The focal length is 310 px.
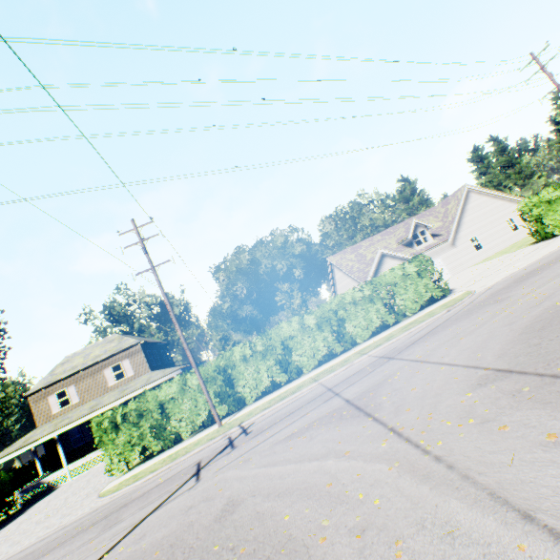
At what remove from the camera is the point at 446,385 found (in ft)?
24.1

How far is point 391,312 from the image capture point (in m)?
19.0

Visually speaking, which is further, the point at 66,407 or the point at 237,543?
the point at 66,407

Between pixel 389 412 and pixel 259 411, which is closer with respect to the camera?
pixel 389 412

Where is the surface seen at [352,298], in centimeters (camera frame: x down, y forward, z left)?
(109, 1888, -443)

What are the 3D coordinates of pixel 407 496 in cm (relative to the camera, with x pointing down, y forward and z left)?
(309, 450, -182)

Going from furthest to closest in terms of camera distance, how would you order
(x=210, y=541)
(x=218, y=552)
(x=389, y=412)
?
(x=389, y=412)
(x=210, y=541)
(x=218, y=552)

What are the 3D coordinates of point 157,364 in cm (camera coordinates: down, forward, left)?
(866, 3127, 1253)

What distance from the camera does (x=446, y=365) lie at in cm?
856

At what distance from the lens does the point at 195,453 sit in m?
13.0

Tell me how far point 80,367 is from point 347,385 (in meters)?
26.7

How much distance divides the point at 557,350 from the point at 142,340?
102 ft

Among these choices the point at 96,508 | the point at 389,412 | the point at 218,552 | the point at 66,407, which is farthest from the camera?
the point at 66,407

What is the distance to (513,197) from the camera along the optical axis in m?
33.0

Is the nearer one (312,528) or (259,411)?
(312,528)

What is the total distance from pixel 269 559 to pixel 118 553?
16.8ft

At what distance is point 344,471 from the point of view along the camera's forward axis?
5.93 m

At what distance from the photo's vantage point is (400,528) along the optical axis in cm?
401

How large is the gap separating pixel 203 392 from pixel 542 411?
597 inches

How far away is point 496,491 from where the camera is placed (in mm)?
3850

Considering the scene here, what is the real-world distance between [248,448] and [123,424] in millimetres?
9627

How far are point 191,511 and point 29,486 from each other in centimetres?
2745

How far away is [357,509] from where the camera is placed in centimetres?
474
